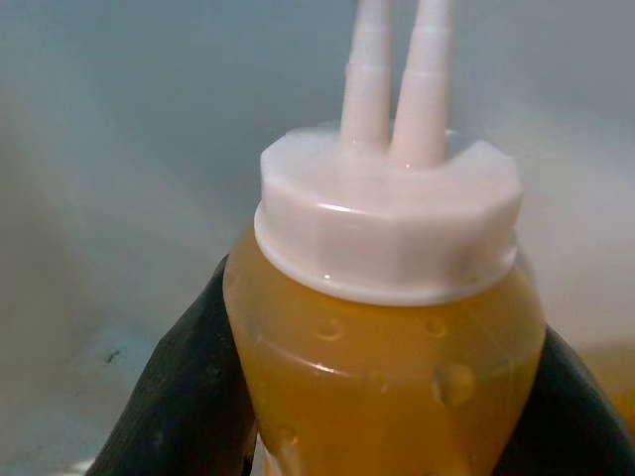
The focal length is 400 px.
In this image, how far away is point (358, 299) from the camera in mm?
71

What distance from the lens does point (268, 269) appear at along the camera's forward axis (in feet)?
0.23

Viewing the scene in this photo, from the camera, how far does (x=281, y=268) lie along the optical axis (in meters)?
0.07

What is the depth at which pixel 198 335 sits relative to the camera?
61 mm

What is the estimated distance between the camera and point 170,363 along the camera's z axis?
0.192 ft

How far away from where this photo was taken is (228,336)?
0.06m

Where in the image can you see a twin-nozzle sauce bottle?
(386, 326)

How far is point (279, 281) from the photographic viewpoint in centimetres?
6.6

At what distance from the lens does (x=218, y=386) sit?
6.0cm
